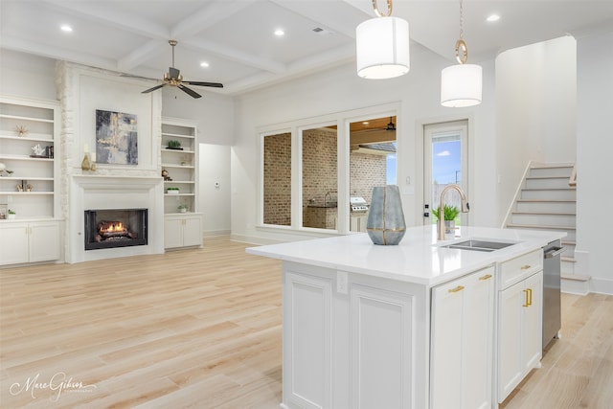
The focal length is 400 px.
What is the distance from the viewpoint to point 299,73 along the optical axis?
290 inches

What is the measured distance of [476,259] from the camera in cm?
189

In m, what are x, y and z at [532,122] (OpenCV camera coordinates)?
(3.91, -1.43, 6.84)

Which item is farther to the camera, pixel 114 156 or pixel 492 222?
pixel 114 156

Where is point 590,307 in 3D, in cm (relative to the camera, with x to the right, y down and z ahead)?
(287, 104, 399)

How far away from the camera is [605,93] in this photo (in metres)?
4.54

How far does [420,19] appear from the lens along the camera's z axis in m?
4.18

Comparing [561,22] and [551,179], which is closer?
[561,22]

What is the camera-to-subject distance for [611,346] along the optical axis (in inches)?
118

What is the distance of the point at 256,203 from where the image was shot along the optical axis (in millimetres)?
8742

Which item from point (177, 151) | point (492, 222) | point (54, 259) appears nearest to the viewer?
point (492, 222)

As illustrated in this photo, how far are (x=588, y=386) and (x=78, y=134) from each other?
286 inches

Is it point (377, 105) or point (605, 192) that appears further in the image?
point (377, 105)

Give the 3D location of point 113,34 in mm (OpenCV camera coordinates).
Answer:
(-2839, -2508, 5812)

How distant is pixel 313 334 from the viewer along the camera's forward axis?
6.24ft

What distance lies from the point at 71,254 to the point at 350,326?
6.23m

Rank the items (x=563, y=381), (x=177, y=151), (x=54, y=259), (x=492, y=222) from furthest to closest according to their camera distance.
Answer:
(x=177, y=151) > (x=54, y=259) > (x=492, y=222) > (x=563, y=381)

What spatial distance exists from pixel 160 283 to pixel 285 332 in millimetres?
3494

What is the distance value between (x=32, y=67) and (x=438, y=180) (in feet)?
22.3

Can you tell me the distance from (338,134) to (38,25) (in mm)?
4759

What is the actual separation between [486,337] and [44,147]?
7.20 metres

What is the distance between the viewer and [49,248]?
6.35 metres

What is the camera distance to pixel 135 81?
7.25 m
